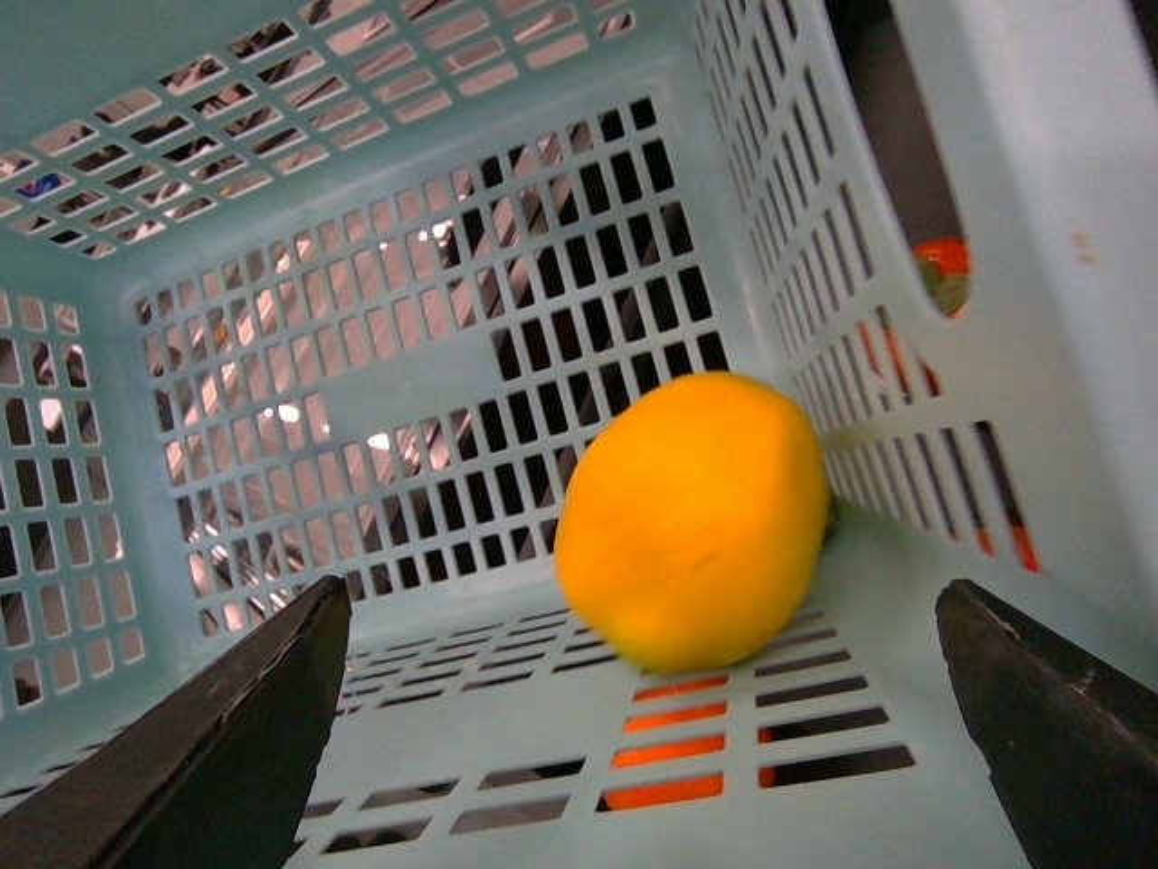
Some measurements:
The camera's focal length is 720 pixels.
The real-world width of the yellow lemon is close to 82 mm.
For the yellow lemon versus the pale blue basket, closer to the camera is the yellow lemon.
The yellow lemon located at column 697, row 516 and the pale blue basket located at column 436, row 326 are 185 mm apart.
